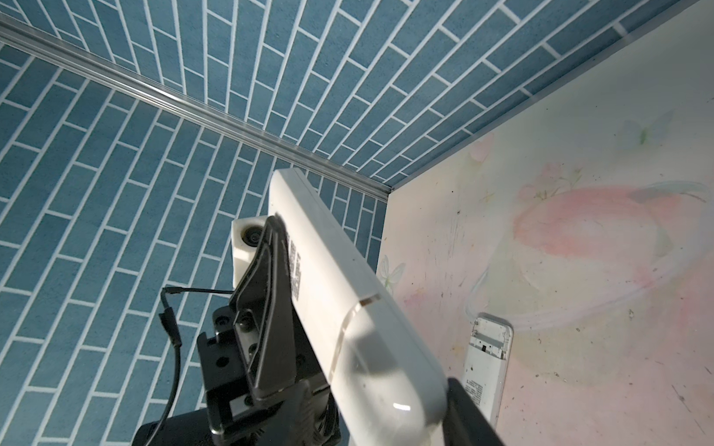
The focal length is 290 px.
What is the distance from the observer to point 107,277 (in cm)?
55.4

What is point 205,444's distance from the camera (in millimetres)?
202

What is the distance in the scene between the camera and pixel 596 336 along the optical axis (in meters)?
0.269

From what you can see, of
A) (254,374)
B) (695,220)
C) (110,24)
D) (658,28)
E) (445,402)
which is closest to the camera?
(445,402)

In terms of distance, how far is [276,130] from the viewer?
700 millimetres

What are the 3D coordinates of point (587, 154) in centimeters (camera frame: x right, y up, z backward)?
(26.9, 7.5, -33.0)

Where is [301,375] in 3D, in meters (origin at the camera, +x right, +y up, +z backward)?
(-0.030, -0.079, -0.164)

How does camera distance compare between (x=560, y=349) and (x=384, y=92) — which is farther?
(x=384, y=92)

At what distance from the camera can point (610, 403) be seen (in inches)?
9.61

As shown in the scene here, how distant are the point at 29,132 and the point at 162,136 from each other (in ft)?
0.632

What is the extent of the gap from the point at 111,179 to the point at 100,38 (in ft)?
0.767

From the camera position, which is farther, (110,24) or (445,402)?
(110,24)

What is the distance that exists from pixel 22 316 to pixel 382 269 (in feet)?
2.057

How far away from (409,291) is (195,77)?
572mm

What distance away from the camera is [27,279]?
1.676 ft

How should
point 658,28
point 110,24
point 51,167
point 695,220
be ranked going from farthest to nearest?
point 51,167
point 110,24
point 658,28
point 695,220

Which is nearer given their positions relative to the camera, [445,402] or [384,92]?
[445,402]

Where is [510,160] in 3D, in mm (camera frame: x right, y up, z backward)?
(232, 87, -433)

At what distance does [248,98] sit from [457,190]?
45.1cm

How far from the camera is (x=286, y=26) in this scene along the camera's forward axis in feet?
1.465

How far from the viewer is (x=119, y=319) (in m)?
0.547

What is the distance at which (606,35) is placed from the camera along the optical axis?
35.6 centimetres

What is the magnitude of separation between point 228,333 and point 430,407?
0.470ft
